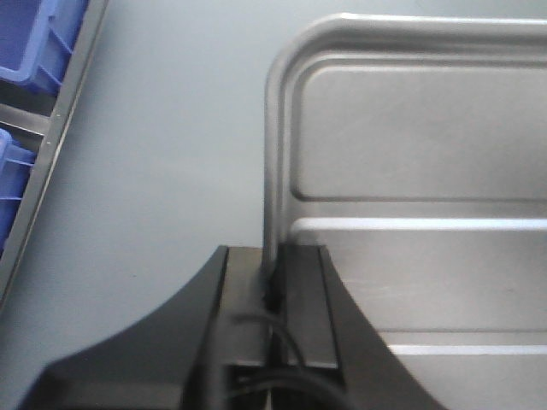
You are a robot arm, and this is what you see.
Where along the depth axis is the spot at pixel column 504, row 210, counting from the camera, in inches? The camera is 5 in from the spot at pixel column 504, row 210.
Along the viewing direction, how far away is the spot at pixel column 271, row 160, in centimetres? Looks like 11 cm.
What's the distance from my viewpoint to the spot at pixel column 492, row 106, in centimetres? Depth: 12 cm.
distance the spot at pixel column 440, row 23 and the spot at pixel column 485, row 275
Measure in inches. Estimated: 3 in.
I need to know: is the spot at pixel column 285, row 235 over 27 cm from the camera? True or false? false
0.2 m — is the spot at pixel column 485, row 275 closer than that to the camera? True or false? true
